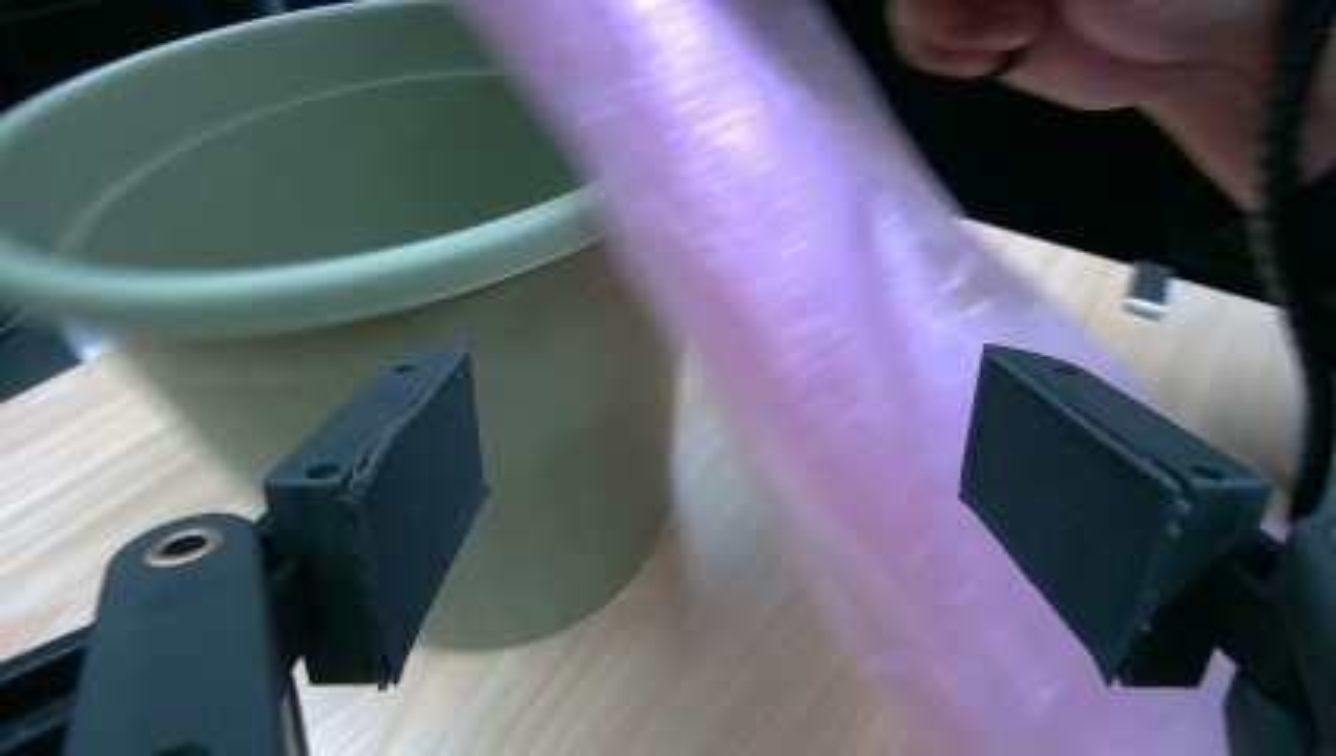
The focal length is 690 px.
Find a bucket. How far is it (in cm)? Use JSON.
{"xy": [294, 196], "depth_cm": 28.9}
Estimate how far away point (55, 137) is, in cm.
20.9
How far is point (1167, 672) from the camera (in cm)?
7.2
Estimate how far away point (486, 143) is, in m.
0.31
